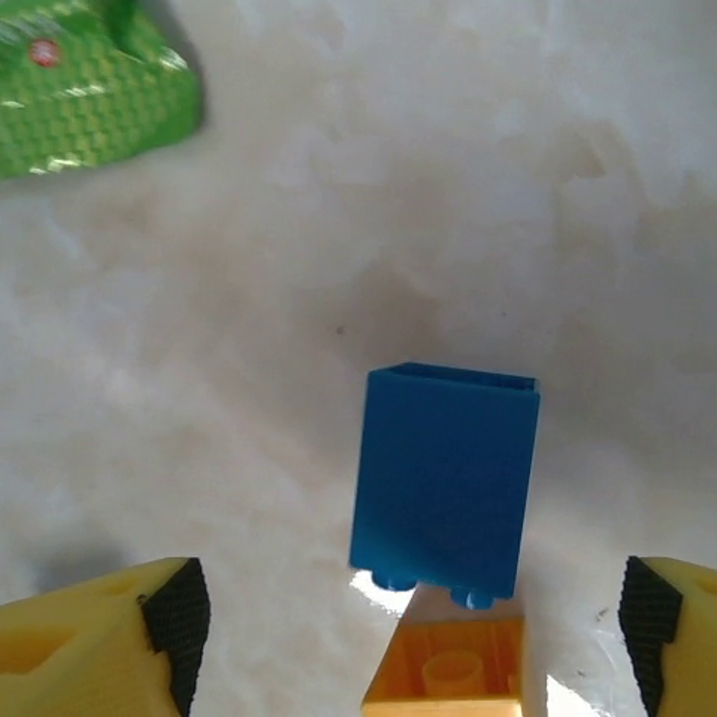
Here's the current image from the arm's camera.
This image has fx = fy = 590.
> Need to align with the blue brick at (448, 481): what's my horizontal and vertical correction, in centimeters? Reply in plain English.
About 0.6 cm to the right and 0.7 cm up.
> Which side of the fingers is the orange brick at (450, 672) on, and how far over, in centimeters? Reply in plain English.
0.7 cm to the right, approximately.
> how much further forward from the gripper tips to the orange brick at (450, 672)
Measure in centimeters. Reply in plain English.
Approx. 1.2 cm.
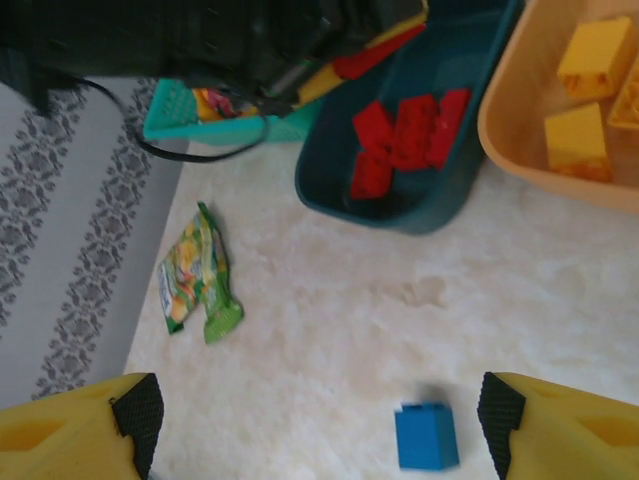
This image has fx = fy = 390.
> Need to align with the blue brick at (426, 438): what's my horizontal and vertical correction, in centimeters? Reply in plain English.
About 7.3 cm to the right and 16.3 cm down.
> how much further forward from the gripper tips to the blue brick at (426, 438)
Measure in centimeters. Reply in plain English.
Approx. 11.4 cm.
